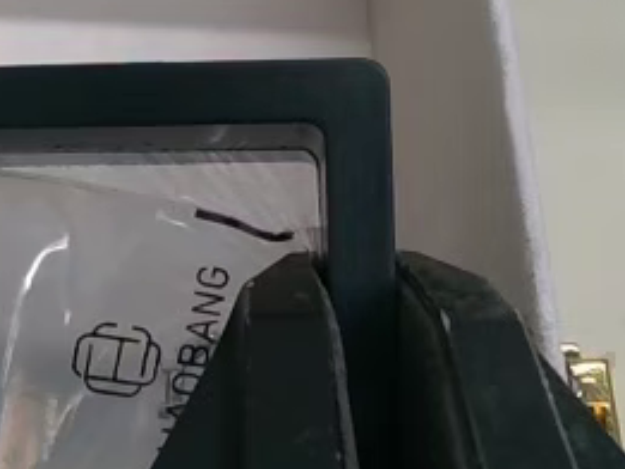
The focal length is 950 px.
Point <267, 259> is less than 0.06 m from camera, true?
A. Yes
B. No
B. No
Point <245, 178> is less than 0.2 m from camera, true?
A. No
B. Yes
B. Yes
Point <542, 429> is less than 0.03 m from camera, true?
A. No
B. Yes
A. No
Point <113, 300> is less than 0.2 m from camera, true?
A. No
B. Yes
B. Yes
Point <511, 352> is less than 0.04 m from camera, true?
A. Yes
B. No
B. No
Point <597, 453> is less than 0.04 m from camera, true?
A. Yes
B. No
B. No
